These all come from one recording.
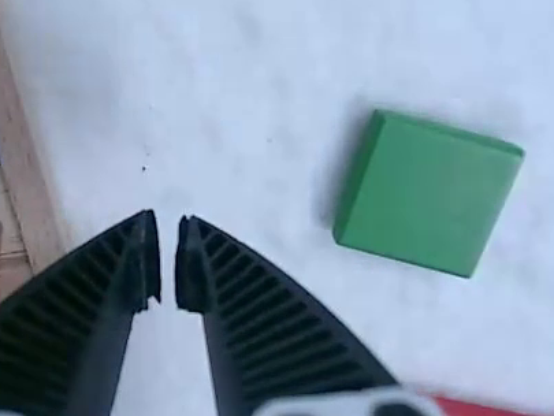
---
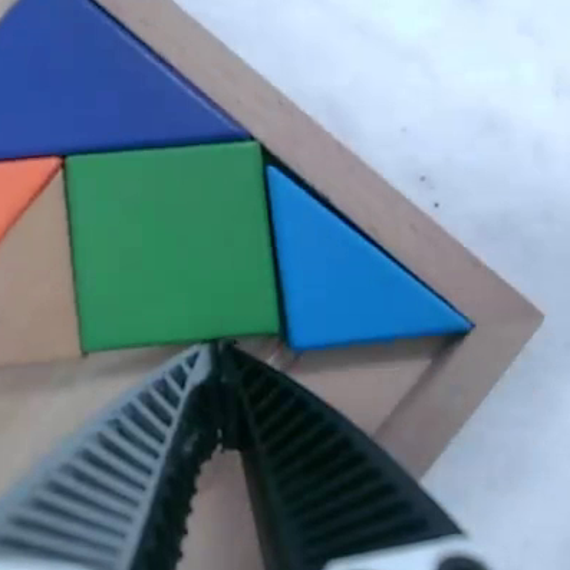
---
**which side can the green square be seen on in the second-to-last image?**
Right.

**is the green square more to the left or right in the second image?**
Left.

